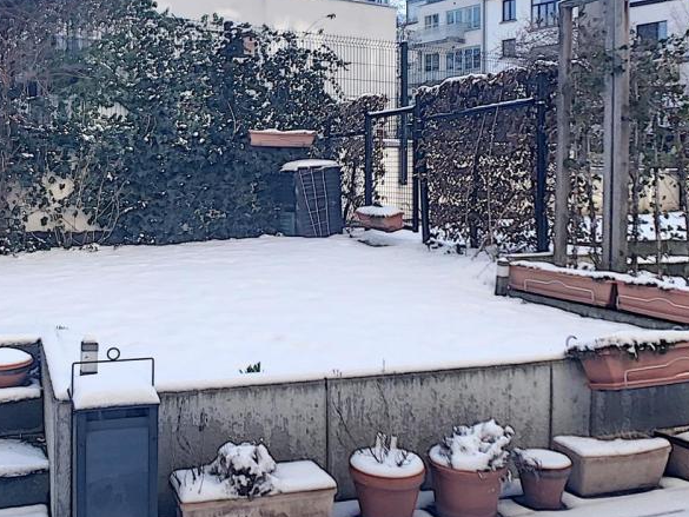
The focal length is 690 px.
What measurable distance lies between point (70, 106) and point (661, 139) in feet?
18.3

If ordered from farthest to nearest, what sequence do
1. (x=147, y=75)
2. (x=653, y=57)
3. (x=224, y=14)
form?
(x=224, y=14) > (x=147, y=75) > (x=653, y=57)

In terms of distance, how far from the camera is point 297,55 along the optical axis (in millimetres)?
8781

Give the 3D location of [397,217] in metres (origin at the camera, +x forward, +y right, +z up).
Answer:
(7.95, 0.54, 0.46)

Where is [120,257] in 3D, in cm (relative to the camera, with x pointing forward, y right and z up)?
(687, -230, 1)

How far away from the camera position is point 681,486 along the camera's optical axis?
345cm

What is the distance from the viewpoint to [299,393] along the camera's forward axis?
2.90 m

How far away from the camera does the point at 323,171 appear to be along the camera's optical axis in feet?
28.2

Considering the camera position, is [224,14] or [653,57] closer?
[653,57]

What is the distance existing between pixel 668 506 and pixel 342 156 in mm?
6614

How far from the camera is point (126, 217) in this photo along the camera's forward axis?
767 centimetres

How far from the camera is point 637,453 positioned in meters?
3.32

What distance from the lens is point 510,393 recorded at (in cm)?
335

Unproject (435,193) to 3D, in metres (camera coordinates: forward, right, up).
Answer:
(7.76, 0.92, 0.70)

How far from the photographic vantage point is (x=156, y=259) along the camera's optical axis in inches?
266

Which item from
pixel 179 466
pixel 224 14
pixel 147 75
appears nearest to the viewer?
pixel 179 466

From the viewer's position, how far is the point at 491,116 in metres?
7.12

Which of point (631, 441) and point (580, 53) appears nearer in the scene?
point (631, 441)

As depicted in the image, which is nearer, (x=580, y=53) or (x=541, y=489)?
(x=541, y=489)

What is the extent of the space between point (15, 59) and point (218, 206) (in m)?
2.87

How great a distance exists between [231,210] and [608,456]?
588 cm

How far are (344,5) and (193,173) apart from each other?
11901 millimetres

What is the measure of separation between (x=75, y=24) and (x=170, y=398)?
5935 mm
